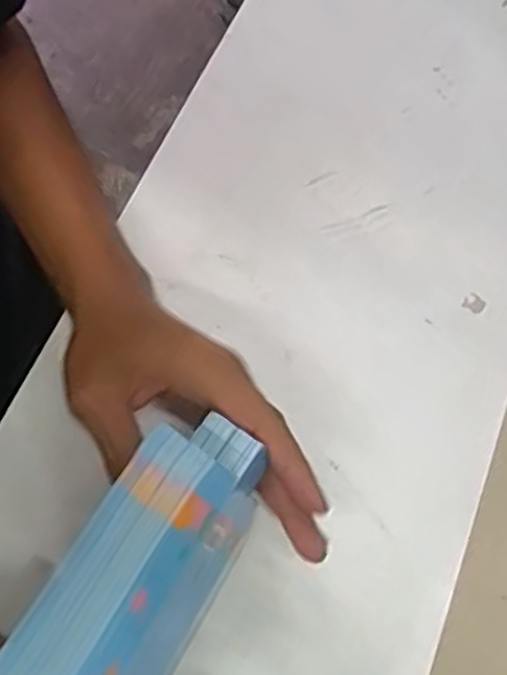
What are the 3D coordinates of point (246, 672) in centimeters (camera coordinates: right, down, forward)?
(-0.3, 16.3, 37.7)

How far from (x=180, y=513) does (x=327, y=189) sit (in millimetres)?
262

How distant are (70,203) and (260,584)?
0.743 feet

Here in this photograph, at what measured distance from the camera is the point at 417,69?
506 millimetres

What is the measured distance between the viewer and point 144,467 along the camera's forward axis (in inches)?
11.27

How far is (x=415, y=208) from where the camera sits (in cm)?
46.6

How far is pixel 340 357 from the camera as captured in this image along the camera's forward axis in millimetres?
430

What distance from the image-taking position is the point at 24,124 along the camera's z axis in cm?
39.3

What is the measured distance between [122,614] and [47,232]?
206mm

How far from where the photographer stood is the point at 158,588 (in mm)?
284

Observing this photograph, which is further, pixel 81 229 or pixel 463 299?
pixel 463 299

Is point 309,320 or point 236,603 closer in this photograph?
point 236,603

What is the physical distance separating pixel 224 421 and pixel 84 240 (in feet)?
0.442

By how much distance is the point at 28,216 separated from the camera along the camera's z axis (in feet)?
1.290

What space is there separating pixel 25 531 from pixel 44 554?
16 mm

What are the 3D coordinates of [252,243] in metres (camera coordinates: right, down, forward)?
(-0.001, -0.062, 0.453)

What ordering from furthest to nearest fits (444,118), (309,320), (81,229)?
(444,118) > (309,320) > (81,229)

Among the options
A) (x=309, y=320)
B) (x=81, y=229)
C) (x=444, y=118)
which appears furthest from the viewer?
(x=444, y=118)

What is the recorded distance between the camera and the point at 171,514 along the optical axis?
282 mm

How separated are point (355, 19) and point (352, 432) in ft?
1.054

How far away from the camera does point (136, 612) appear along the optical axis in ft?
0.915

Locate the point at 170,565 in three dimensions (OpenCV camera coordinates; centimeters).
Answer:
(-3.1, 8.5, 28.5)

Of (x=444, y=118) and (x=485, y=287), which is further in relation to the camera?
(x=444, y=118)
